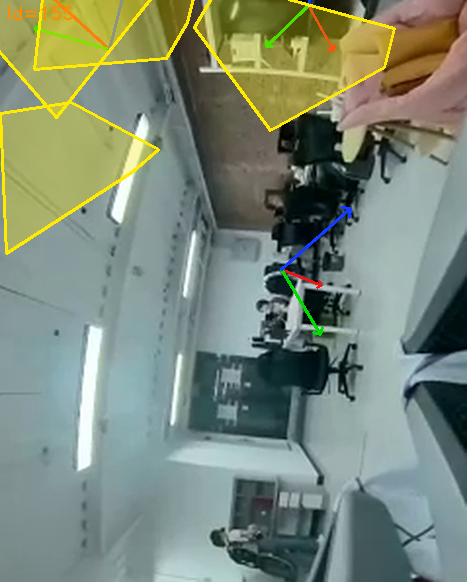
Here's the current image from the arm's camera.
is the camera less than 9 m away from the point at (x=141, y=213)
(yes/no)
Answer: yes
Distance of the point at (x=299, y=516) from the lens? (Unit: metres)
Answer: 3.13 m
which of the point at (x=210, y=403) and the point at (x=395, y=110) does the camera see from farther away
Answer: the point at (x=210, y=403)
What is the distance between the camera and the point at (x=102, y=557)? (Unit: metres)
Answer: 2.26 m
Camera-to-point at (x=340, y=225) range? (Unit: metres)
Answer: 4.57 m
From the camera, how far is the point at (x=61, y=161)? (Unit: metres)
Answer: 2.24 m
